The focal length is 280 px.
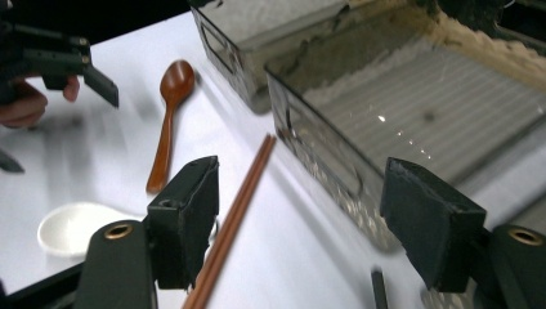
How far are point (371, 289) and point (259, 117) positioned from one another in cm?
18.6

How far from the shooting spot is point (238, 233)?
21.5 cm

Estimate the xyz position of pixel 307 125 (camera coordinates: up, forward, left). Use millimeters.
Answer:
(21, 197, -25)

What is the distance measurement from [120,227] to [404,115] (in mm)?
266

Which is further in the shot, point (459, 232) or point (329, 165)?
point (329, 165)

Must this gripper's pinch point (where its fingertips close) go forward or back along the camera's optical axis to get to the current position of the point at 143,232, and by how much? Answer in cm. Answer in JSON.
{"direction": "back", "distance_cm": 4.8}

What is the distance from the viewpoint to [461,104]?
0.267 meters

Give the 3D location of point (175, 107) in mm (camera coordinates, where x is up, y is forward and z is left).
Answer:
(53, 310, 107)

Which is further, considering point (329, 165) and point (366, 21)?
point (366, 21)

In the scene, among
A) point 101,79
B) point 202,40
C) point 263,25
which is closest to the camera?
point 101,79

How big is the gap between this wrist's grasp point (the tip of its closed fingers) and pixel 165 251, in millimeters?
59

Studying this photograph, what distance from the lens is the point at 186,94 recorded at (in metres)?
0.320

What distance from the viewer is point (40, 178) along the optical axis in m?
0.278

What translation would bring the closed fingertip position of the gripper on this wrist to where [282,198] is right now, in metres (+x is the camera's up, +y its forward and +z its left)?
(-0.027, 0.116, 0.000)

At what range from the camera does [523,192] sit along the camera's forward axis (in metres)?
0.206

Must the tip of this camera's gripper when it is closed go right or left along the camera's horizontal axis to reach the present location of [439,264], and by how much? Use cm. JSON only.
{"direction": "right", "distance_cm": 3.3}

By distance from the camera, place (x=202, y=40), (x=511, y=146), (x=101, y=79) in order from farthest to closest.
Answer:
1. (x=202, y=40)
2. (x=101, y=79)
3. (x=511, y=146)

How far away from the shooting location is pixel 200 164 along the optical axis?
0.092 meters

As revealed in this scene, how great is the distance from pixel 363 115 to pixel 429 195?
0.697 feet

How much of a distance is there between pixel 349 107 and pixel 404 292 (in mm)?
174

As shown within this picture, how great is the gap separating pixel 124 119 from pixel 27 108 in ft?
0.288

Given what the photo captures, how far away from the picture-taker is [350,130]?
26.5 centimetres

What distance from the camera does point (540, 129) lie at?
158 millimetres

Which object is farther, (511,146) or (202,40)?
(202,40)

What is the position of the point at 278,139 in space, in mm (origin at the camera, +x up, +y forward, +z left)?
(15, 269, -6)

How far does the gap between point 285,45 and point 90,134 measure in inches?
9.27

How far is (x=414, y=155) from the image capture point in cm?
23.8
